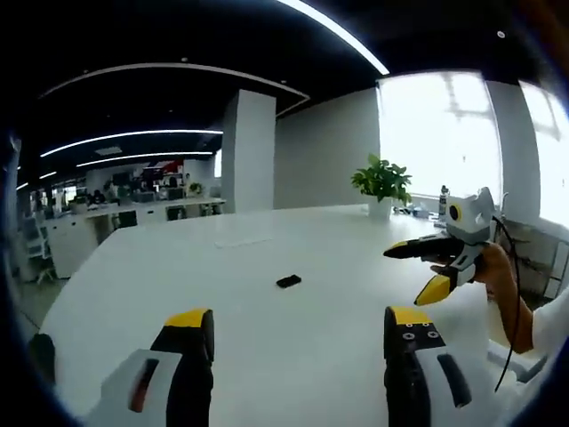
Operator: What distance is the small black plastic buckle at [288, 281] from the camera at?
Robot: About 32 centimeters.
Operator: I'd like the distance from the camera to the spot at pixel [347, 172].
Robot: About 266 centimeters.
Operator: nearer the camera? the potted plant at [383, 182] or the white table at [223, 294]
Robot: The white table.
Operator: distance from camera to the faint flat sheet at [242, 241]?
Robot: About 54 centimeters.
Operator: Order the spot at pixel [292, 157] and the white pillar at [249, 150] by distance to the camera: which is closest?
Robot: The white pillar at [249, 150].
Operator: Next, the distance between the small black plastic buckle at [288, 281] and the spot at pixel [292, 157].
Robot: About 344 centimeters.
